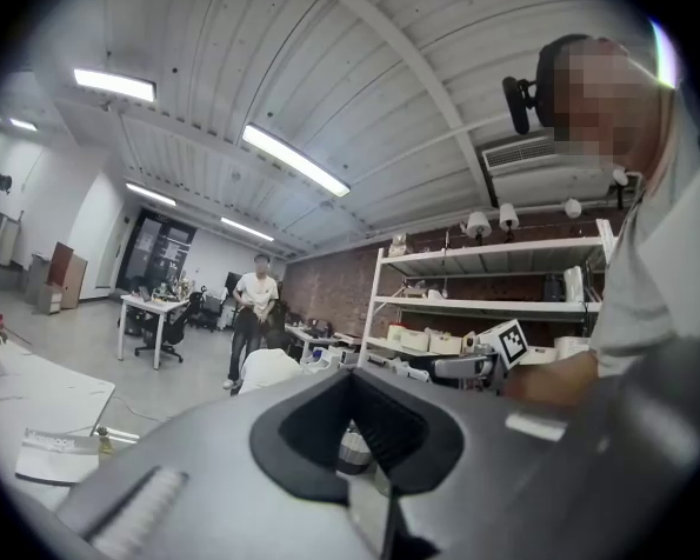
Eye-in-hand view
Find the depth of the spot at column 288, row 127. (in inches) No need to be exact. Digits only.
59
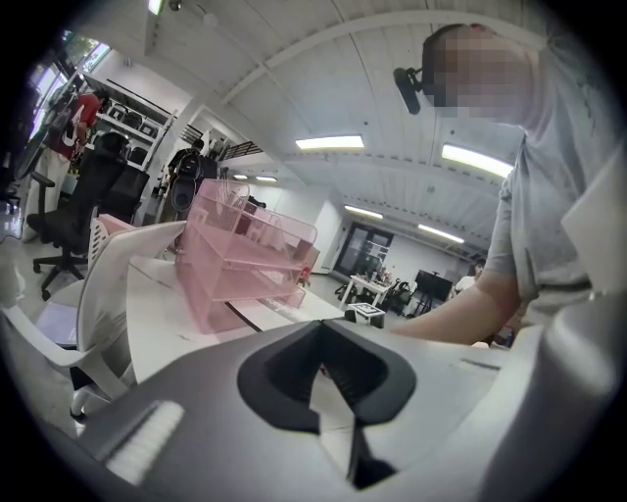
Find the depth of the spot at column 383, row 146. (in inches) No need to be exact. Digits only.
79
